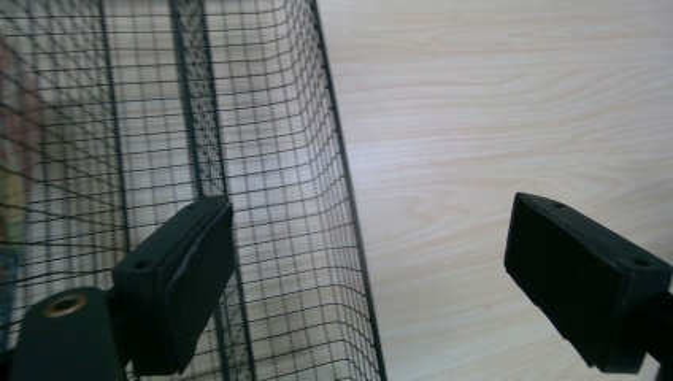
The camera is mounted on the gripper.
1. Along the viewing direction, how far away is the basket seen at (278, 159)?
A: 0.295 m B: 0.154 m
A
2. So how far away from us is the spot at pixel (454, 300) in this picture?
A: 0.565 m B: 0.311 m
B
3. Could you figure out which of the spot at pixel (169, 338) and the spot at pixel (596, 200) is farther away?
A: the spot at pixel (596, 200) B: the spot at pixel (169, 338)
A
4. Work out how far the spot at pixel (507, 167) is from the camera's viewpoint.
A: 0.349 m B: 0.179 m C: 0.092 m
A
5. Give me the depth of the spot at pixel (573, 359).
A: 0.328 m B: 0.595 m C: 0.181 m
A
